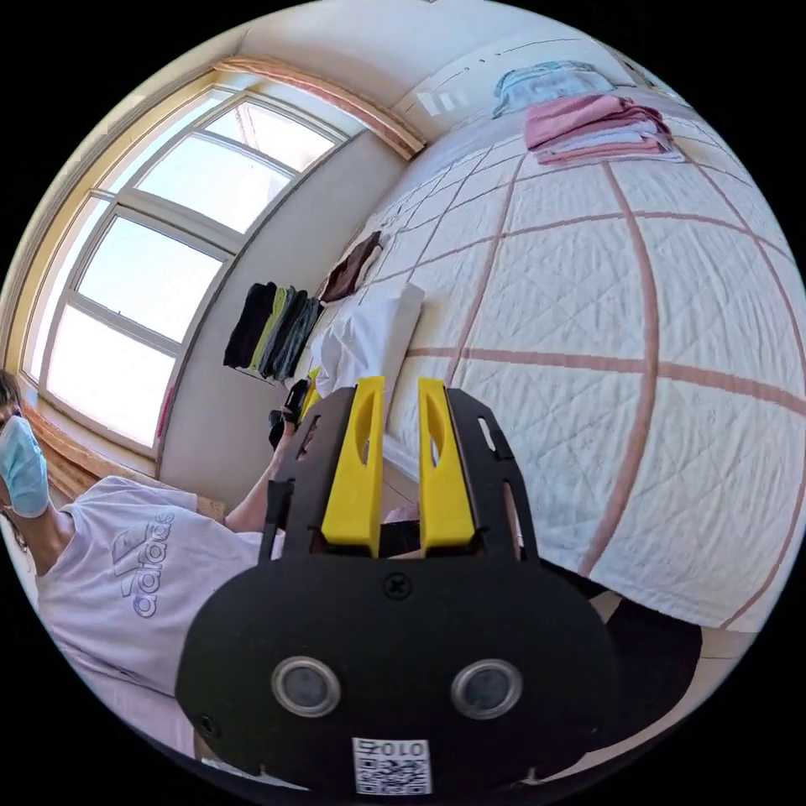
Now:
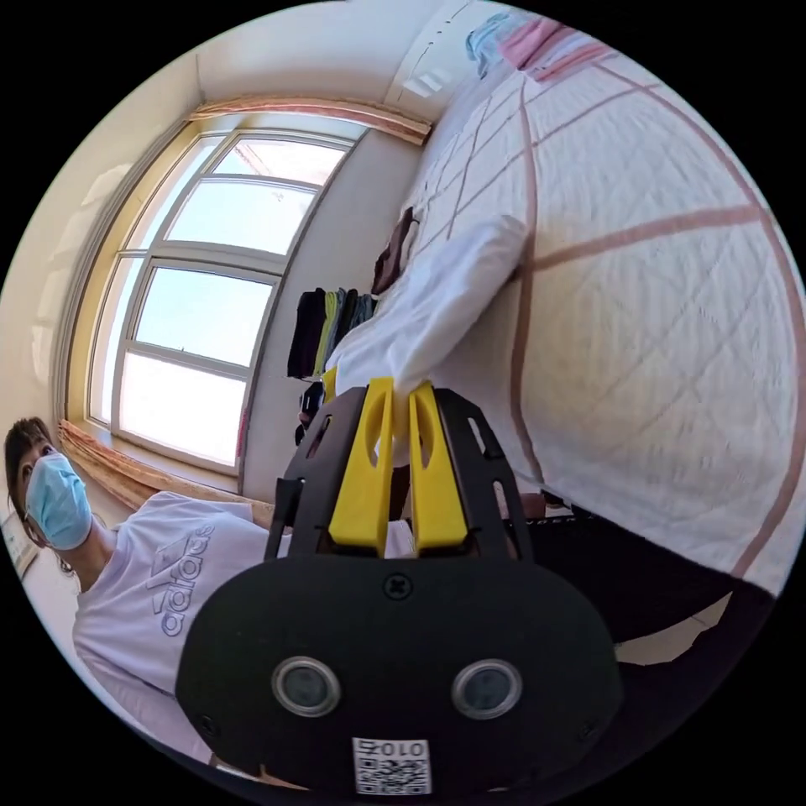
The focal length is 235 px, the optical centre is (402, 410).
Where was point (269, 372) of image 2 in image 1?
[202, 354]
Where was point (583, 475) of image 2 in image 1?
hidden
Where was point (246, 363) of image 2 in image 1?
[179, 339]
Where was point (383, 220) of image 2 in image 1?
[347, 226]
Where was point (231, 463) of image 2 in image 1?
[149, 444]
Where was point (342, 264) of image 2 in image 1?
[297, 260]
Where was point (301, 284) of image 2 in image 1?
[254, 270]
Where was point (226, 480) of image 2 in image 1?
[143, 462]
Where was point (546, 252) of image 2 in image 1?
[473, 345]
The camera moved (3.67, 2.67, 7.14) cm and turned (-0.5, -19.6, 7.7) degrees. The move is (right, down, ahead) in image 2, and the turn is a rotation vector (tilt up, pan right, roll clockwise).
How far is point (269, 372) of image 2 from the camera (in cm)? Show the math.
Match in image 1: (202, 354)
Lens distortion: too large to triangulate
Estimated depth ≈ 117.3 cm
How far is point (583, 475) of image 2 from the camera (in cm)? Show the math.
Match in image 1: hidden, so can't triangulate
Estimated depth ≈ 12.0 cm
